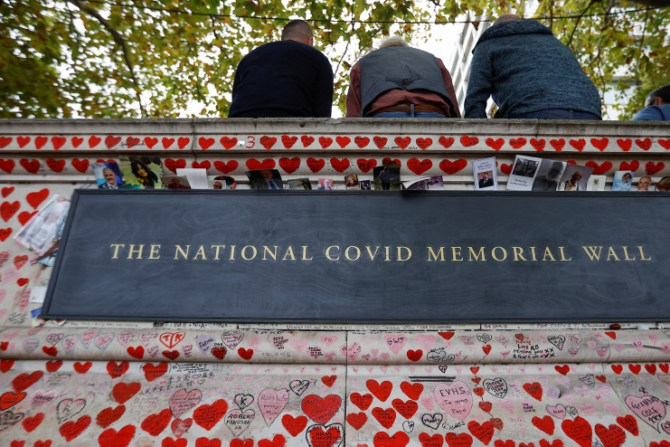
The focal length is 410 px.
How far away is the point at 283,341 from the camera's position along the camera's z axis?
2.20 m

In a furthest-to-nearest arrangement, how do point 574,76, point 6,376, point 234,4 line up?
point 234,4, point 574,76, point 6,376

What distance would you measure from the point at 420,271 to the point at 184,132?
1.72 m

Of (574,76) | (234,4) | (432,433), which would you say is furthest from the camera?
(234,4)

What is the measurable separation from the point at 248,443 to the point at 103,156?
1.98 m

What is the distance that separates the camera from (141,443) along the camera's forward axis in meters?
1.95

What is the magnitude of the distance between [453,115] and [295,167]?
1.30 meters

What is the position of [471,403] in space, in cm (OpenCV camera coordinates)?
(67, 87, 199)

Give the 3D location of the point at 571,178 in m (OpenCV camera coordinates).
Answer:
(1.49, -0.28, 2.50)

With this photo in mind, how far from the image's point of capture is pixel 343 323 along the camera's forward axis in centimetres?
223

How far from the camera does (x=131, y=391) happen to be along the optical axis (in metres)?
2.14

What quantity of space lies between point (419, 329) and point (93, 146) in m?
2.32

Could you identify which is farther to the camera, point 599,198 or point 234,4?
point 234,4

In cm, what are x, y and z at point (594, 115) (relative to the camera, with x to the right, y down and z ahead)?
(183, -76, 280)

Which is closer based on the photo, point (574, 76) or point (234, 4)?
point (574, 76)

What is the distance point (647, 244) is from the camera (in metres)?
2.33

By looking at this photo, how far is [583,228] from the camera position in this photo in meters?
2.38

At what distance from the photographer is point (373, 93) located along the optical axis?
3.01m

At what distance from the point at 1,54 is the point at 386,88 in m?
6.09

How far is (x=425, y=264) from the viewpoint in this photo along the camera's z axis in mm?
2321

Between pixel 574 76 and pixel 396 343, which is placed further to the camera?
pixel 574 76

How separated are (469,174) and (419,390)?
1331 mm

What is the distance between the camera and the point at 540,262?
2.29m
